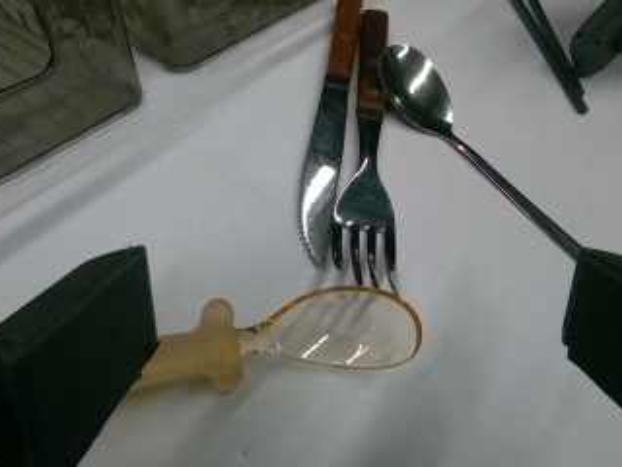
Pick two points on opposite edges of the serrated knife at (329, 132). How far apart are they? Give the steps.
Physical size ≈ 1.4 cm
Edges: (314, 130), (345, 134)
Apparent size = √((345 - 314)² + (134 - 130)²) = 31 px
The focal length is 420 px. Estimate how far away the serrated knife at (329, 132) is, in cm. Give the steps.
Depth = focal length × physical size / apparent size = 420 × 1.4 / 31 = 19.0 cm
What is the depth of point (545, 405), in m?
0.127
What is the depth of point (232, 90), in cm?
20.9
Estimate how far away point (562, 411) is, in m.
0.127
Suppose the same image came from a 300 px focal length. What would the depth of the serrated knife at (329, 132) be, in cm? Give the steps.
Depth = focal length × physical size / apparent size = 300 × 1.4 / 31 = 13.5 cm
